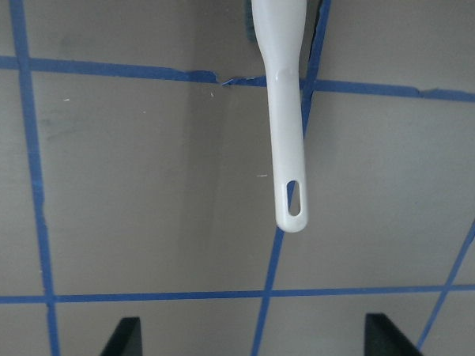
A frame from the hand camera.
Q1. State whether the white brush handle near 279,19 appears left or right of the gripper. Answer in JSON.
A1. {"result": "right"}

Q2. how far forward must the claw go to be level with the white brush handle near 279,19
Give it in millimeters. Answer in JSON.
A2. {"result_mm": 108}

